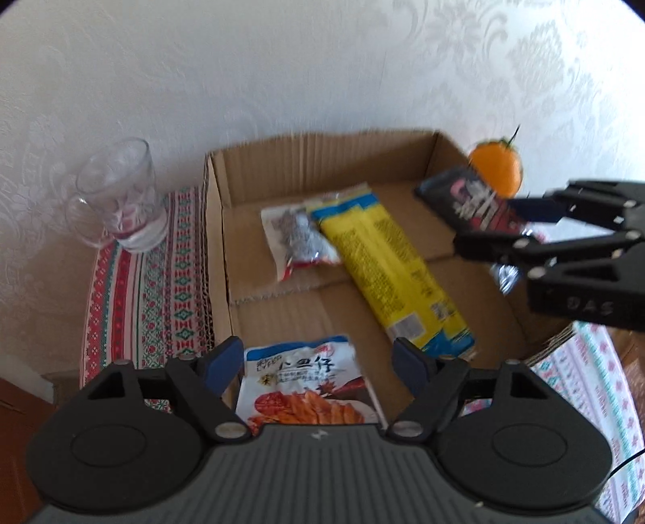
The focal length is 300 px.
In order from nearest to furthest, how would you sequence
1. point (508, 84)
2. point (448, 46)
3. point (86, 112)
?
point (86, 112)
point (448, 46)
point (508, 84)

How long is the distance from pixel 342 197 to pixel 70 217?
0.34 meters

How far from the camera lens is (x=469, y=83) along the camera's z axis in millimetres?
296

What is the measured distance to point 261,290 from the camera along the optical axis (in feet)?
0.77

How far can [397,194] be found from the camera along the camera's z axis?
0.32 m

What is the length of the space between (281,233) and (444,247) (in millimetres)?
154

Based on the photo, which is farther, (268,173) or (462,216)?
(268,173)

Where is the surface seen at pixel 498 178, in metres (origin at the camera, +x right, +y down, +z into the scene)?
(0.224, -0.115, 0.316)

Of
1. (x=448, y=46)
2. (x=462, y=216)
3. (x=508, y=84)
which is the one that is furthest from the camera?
(x=508, y=84)

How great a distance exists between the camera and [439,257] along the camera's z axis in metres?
0.27

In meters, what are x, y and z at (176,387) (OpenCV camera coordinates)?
(-0.041, 0.034, 0.076)

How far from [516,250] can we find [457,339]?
4.47 inches

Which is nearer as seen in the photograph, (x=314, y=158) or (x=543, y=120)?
(x=314, y=158)

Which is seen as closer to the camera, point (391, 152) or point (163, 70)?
point (163, 70)

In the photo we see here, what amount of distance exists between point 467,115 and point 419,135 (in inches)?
5.09

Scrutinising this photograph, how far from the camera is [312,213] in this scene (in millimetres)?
268

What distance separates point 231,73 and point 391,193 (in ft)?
0.70

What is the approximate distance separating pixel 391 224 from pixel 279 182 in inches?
4.68

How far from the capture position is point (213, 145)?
288 mm

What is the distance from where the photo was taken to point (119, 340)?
8.47 inches

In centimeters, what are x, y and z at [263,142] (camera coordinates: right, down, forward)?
(-5.1, -11.7, 25.3)

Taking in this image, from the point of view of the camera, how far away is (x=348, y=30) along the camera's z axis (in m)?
0.22

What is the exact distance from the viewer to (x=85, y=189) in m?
0.20
